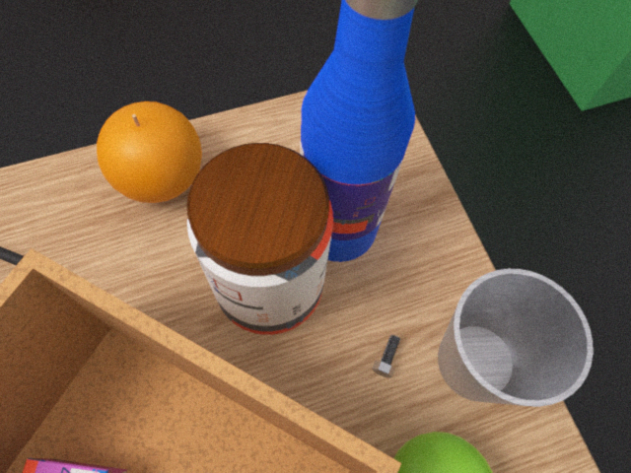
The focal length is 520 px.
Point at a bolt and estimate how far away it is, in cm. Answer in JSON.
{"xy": [386, 358], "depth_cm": 34.9}
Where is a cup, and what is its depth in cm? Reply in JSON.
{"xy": [516, 341], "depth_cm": 34.9}
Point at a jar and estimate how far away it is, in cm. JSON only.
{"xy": [261, 235], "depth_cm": 25.2}
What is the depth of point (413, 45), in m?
1.563
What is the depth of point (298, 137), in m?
0.430
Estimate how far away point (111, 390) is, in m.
0.340
